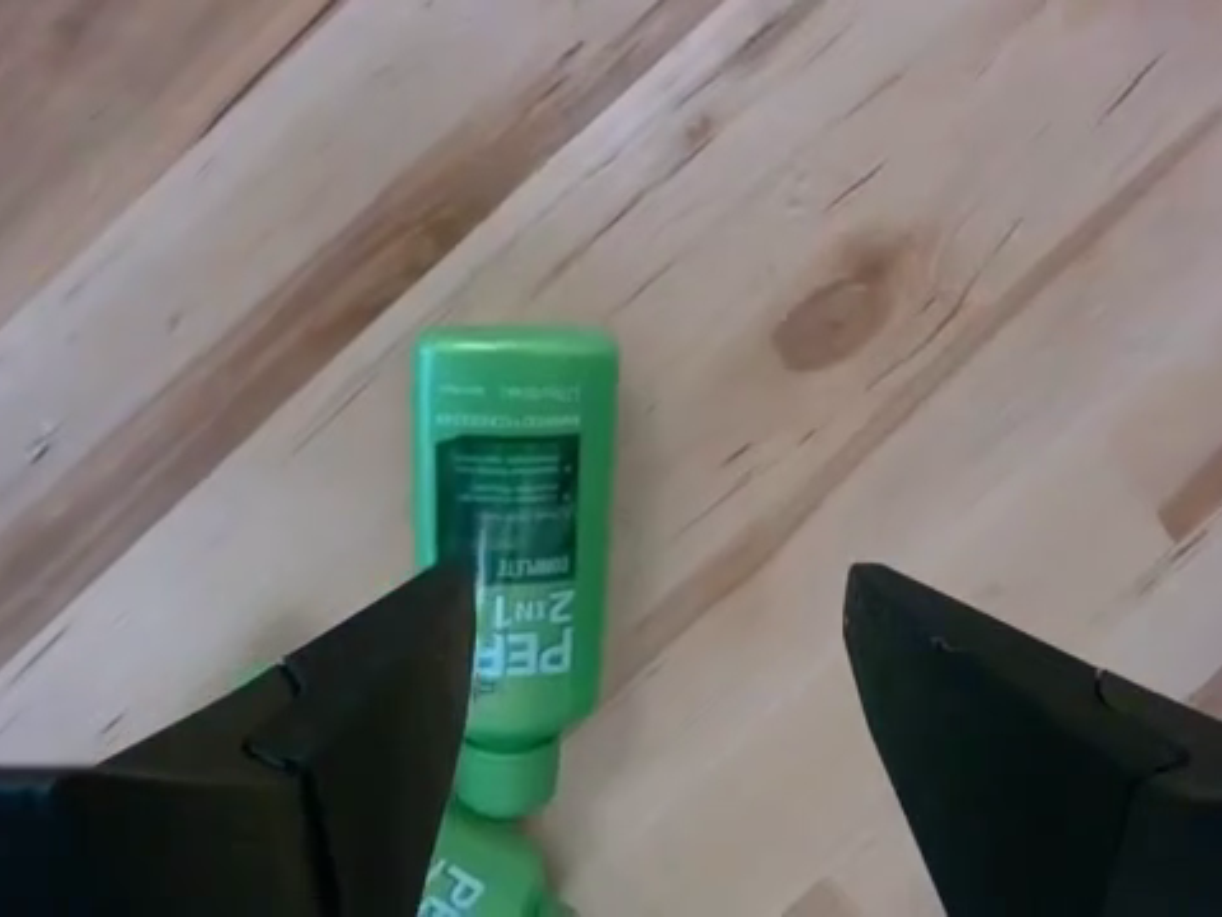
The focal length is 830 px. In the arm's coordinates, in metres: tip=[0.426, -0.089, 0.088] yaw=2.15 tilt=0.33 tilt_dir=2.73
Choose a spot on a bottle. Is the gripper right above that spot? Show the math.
Bottle: pixel (512, 383)
Spot straight below the gripper: (567, 525)
Gap right in the picture ≈ -0.010 m
Gap up in the picture ≈ 0.027 m
Picture right, in the arm's axes = (cos(yaw), sin(yaw)) = (cos(2.15), sin(2.15)) = (-0.547, 0.837)
Picture up, in the arm's axes = (-sin(yaw), cos(yaw)) = (-0.837, -0.547)
Move = gap right * picture right + gap up * picture up = -0.010 * (-0.547, 0.837) + 0.027 * (-0.837, -0.547) = (-0.017, -0.023) m
Goal = tip + move = (0.426, -0.089) + (-0.017, -0.023) = (0.409, -0.112) m
Distance to move = sqrt((-0.017)^2 + (-0.023)^2) = 0.029 m
Lined up (within 0.02 m)? 0.029 >= 0.02, so no
